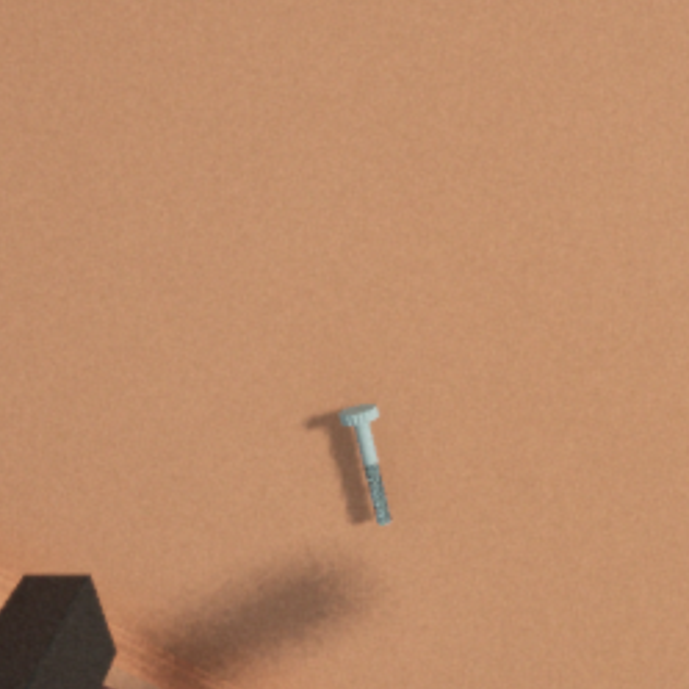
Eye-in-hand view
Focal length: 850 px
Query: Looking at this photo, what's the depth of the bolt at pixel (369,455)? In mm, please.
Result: 162 mm from the camera.
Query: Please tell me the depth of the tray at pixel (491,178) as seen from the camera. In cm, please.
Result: Roughly 15.2 cm from the viewpoint.
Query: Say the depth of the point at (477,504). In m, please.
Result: It's roughly 0.165 m from the lens.
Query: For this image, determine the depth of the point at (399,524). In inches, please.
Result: Depth: 6.7 in.
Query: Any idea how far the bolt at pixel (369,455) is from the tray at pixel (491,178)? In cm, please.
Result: My estimate is 5.5 cm.
